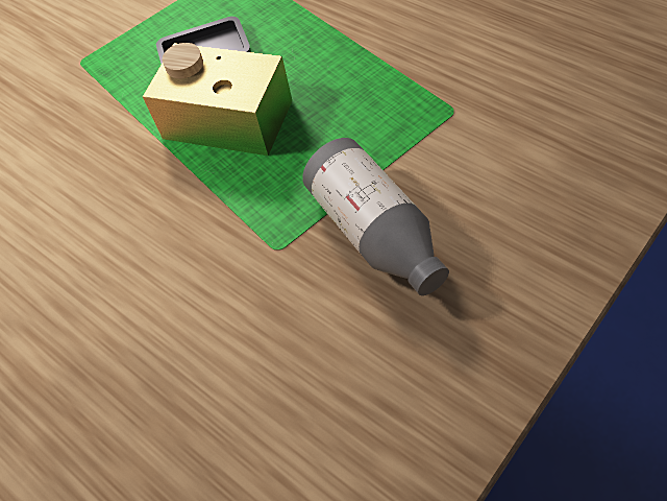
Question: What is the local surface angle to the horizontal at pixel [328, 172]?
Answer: 31°

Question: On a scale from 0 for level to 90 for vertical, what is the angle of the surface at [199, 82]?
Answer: 0°

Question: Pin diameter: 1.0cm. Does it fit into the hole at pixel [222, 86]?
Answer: Yes

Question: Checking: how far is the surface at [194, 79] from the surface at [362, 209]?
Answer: 22.4cm

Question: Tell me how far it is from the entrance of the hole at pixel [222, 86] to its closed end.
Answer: 0.6cm

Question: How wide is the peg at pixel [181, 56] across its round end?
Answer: 3.7cm

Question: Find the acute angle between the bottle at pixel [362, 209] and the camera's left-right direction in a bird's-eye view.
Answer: 57°

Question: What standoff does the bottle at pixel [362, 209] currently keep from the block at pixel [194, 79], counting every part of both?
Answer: 7.2cm

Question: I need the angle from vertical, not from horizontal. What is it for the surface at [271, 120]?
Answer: 0°

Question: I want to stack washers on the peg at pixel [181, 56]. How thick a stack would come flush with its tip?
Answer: 1.1cm

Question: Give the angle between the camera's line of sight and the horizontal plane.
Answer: 57°

